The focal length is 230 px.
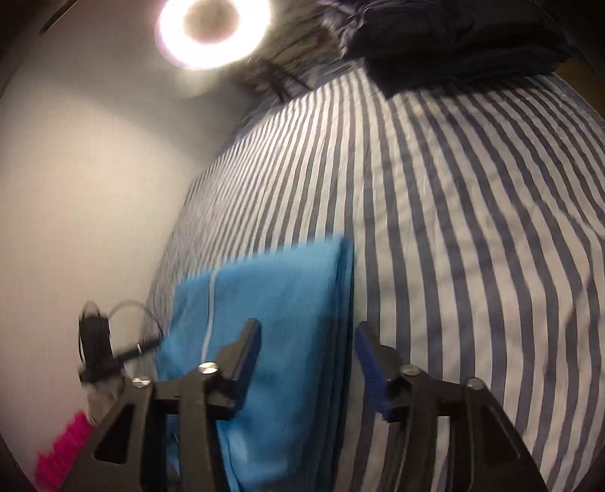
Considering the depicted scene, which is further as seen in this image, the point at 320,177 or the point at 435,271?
the point at 320,177

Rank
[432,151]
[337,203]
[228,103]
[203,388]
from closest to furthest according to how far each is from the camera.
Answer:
1. [203,388]
2. [432,151]
3. [337,203]
4. [228,103]

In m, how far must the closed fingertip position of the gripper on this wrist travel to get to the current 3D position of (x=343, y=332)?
0.047

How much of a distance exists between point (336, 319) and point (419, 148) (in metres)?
0.171

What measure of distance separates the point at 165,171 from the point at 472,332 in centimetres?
88.4

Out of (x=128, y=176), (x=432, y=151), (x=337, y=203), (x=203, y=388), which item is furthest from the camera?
(x=128, y=176)

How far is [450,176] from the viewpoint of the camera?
152 millimetres

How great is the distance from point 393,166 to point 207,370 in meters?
0.215

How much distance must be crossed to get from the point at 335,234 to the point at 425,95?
0.212 m

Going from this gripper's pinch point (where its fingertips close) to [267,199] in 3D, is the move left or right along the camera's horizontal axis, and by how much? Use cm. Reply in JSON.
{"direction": "left", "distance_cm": 5.2}

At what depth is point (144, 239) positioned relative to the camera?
59.6 cm

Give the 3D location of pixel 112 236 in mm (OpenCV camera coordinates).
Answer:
(-566, -69, 511)

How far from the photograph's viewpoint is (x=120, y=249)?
1.732 feet

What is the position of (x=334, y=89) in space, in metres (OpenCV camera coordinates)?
(0.059, -0.332, 0.360)

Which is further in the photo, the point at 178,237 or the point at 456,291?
the point at 178,237

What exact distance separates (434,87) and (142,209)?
0.789 meters

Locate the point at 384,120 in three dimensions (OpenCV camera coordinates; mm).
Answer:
(96, -166, 228)

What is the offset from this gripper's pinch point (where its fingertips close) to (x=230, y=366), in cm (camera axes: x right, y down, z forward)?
(-2.8, 0.3, -5.2)

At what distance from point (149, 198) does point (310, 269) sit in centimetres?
69.7

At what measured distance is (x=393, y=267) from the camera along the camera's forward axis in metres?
0.162

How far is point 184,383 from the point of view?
0.064 m

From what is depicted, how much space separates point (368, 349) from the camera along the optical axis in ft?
0.297

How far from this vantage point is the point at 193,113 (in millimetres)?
758

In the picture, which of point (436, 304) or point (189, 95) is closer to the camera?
point (436, 304)

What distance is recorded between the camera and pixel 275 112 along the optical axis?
1.730 feet

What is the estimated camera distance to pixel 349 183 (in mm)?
227

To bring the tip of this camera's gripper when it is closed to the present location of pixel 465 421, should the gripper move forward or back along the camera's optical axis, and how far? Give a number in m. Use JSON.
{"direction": "back", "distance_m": 0.084}
